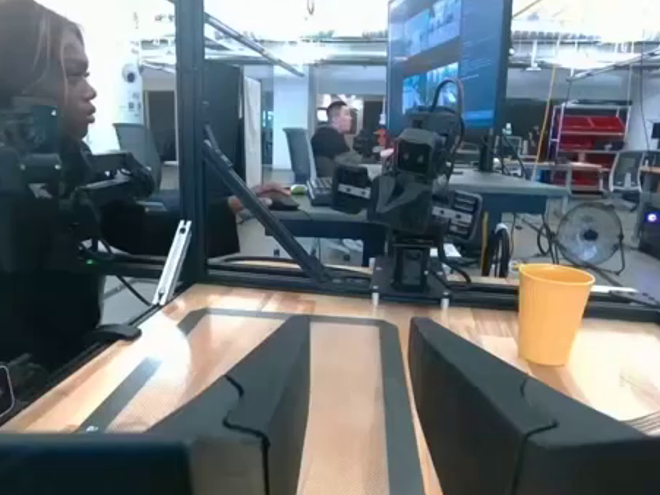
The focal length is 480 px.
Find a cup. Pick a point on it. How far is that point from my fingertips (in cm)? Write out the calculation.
Where the fingertips would meet: at (361, 335), depth ~ 10.9 cm
Cup: at (553, 286), depth ~ 52.4 cm
Ahead = object depth - fingertip depth = 52.4 - 10.9 = 41.5 cm
Right of the fingertips ~ 25.4 cm
Down from the fingertips ~ 1.7 cm
Distance = sqrt(ahead**2 + right**2 + down**2) = sqrt(41.5**2 + 25.4**2 + 1.7**2) = 48.7 cm
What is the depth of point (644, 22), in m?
4.43
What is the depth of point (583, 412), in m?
0.06
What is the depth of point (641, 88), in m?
4.58
